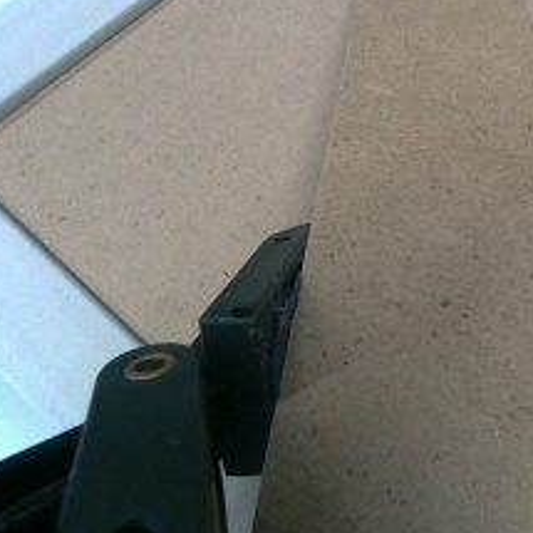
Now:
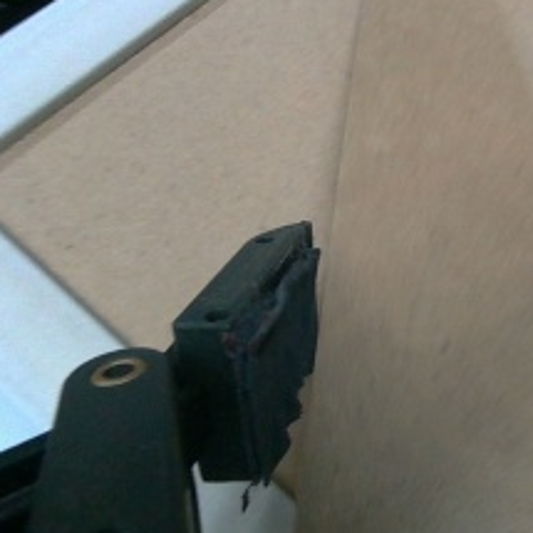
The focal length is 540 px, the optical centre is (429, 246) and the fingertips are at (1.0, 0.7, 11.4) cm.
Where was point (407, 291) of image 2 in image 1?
[406, 244]
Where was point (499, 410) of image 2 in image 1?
[506, 375]
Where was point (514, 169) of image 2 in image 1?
[525, 126]
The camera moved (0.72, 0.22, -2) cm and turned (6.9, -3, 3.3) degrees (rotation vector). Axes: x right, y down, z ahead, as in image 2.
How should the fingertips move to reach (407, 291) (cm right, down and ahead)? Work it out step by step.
Same point in image 1: (406, 244)
Lens distortion: small
Without the rotation = (406, 244) rotated by (-6.9, 3, -3.3) degrees = (436, 310)
Shift in x = 436 - 407 = 29 px
Pixels from centre = 436 - 429 = 7 px
Depth = (focal length · move right - pixels from centre · move ahead) / shift = (540 · 0.72 - 7 · (-2)) / 29 = (388.8 - (-14)) / 29 = 402.8 / 29 = 13.9 cm
Right of the camera = (x - centre x) · depth / focal length = (407 - 429) · 13.9 / 540 = -0.6 cm
Down from the camera = (y - centre y) · depth / focal length = (291 - 246) · 13.9 / 540 = 1.2 cm
From the fingertips = (right, down, depth) - fingertips = (-0.6, 1.2, 13.9) - (1.0, 0.7, 11.4) = (-1.6, 0.5, 2.5) cm
If I closed now, would that point be between the fingertips? no
